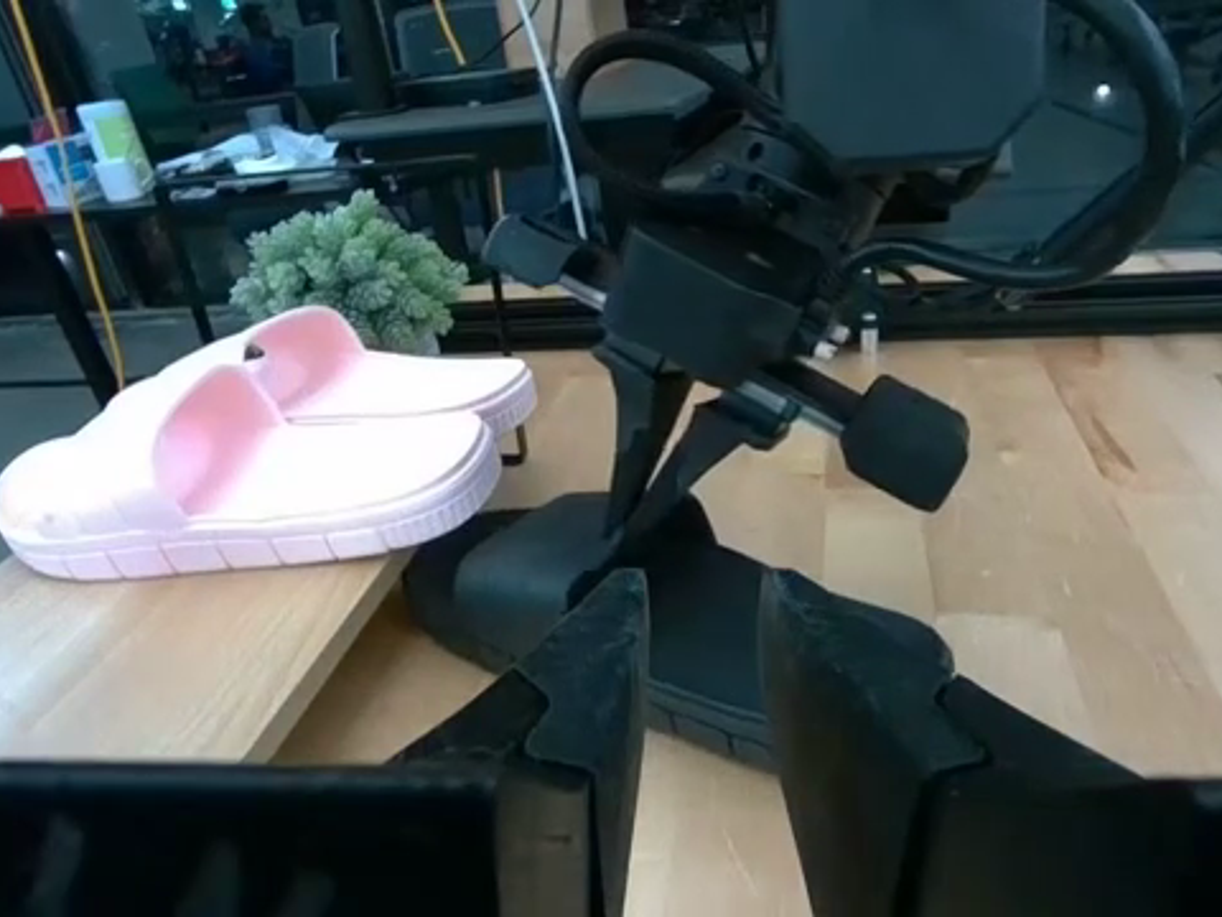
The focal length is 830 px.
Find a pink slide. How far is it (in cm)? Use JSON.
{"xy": [192, 487], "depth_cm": 37.1}
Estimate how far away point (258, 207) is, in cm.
192.6
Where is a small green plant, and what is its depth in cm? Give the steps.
Position in the image: (337, 258)
Edge pixels: (247, 240), (457, 290)
Apparent size = sqrt((457 - 247)**2 + (290 - 240)**2) = 216 px
Actual size ~ 14.2 cm
Distance = focal length * actual size / apparent size = 830 * 14.2 / 216 = 54.6 cm
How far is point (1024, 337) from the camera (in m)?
0.59
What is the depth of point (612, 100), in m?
0.94
